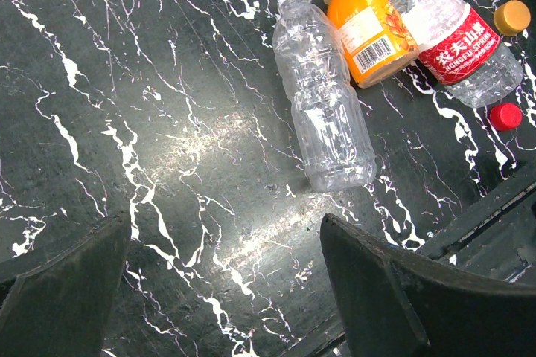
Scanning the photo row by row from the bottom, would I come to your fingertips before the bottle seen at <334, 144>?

yes

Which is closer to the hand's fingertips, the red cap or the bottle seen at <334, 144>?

the bottle

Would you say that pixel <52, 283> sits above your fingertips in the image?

no

